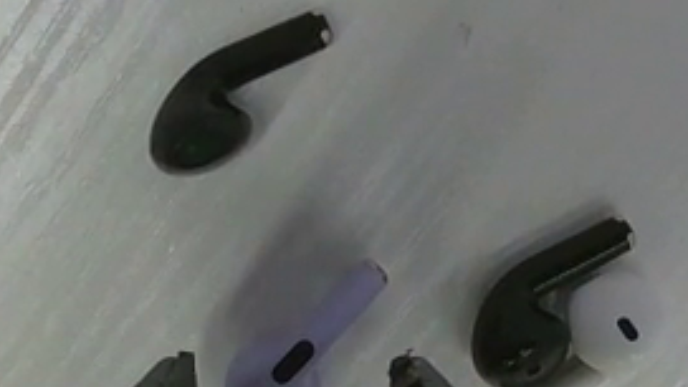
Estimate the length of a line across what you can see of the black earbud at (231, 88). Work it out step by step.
True span ≈ 3.0 cm
Opposite edges: (162, 169), (296, 15)
Apparent span = √((296 − 162)² + (169 − 15)²) = 204 px
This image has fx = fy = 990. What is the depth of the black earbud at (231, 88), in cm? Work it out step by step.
Depth = focal length × true span / apparent span = 990 × 3.0 / 204 = 14.6 cm
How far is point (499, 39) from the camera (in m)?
0.15
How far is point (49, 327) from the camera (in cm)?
15.9
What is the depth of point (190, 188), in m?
0.15
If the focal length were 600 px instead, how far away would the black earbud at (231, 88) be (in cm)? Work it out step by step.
Depth = focal length × true span / apparent span = 600 × 3.0 / 204 = 8.8 cm
